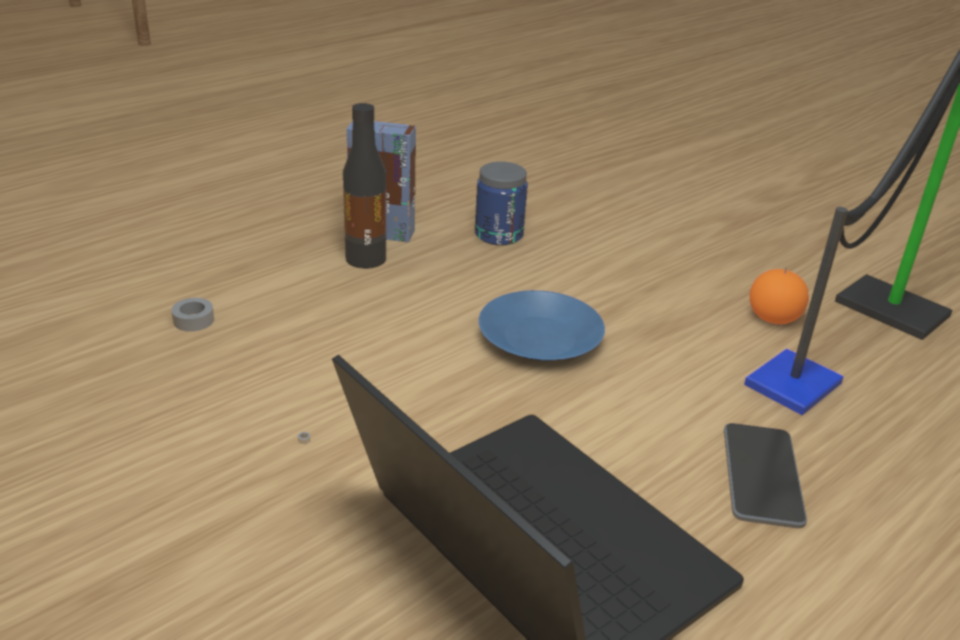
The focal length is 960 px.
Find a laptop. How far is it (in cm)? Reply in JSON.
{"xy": [563, 501], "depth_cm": 97.6}
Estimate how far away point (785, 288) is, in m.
1.261
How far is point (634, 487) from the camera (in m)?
1.016
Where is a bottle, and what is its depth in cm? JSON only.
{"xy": [364, 194], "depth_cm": 131.4}
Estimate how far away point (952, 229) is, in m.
1.578
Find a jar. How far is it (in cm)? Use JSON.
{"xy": [501, 203], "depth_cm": 141.0}
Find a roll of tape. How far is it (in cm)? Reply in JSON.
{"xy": [195, 320], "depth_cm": 121.5}
